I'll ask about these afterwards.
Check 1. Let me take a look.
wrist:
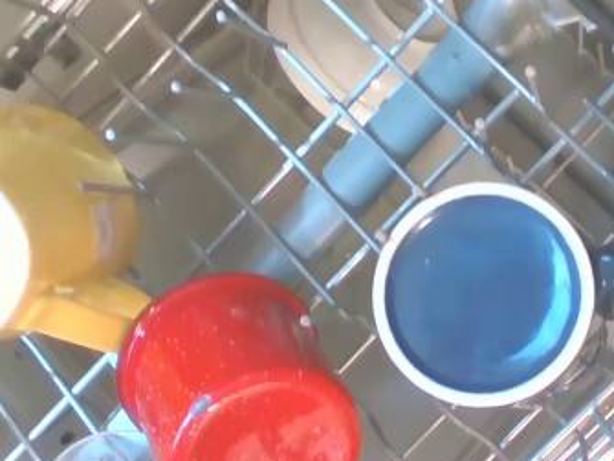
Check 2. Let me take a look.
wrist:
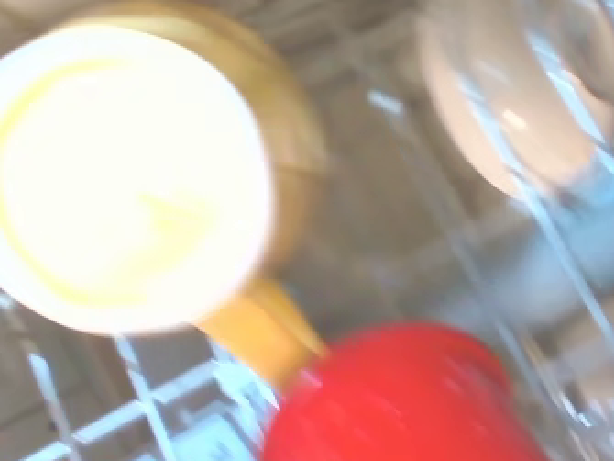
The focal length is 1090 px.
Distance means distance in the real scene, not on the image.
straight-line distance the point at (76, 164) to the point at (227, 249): 2 inches
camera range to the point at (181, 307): 12 inches
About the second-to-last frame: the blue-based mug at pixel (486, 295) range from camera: 16 inches
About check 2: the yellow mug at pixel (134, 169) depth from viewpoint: 12 inches
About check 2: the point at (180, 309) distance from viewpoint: 12 inches
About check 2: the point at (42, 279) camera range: 12 inches
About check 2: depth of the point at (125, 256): 12 inches
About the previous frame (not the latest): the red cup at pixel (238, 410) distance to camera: 17 inches
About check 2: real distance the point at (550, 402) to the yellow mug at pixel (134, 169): 7 inches
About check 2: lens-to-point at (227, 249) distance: 12 inches
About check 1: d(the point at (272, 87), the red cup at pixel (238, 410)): 9 inches
